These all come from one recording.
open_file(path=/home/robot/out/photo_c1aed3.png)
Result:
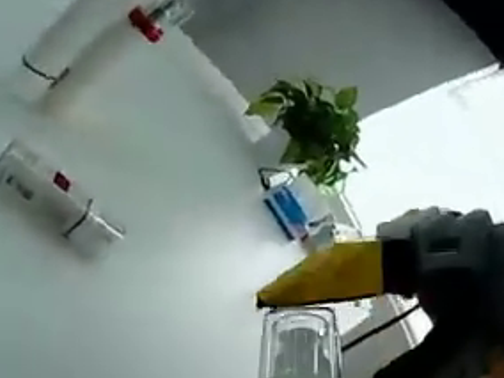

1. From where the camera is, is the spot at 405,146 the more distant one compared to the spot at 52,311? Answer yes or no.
yes
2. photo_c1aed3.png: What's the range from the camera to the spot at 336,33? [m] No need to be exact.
roughly 2.8 m
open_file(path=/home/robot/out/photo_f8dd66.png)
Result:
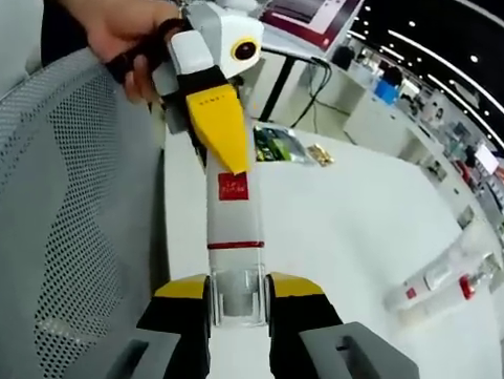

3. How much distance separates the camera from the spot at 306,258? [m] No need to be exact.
roughly 0.3 m
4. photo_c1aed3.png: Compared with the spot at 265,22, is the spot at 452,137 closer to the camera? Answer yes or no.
yes
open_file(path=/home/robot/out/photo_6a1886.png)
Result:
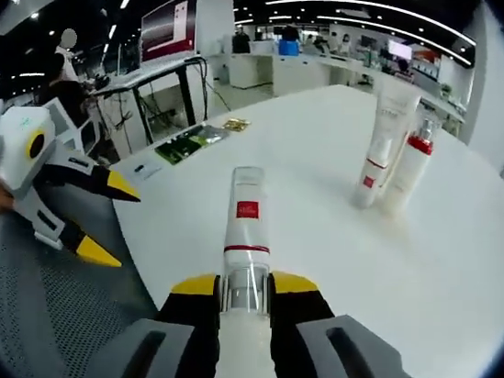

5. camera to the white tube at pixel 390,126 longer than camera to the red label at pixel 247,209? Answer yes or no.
yes
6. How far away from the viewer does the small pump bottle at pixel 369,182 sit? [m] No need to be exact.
roughly 0.2 m
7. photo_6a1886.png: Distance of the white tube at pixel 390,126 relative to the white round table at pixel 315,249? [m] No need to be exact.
roughly 0.2 m
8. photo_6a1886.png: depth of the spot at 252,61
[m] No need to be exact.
roughly 3.0 m
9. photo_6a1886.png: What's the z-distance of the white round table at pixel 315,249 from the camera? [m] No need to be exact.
roughly 0.2 m
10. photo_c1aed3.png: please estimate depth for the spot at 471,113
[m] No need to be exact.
roughly 2.4 m
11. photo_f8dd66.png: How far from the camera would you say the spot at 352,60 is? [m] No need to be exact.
roughly 2.7 m
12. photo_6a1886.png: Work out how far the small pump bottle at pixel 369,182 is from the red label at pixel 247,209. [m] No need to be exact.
roughly 0.2 m
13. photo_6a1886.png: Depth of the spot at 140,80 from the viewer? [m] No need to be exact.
roughly 0.3 m
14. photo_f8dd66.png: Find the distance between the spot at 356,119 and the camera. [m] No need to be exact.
roughly 2.7 m
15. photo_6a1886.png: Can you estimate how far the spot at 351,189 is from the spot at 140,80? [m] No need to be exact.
roughly 0.5 m
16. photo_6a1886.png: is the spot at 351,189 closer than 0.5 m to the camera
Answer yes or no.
yes
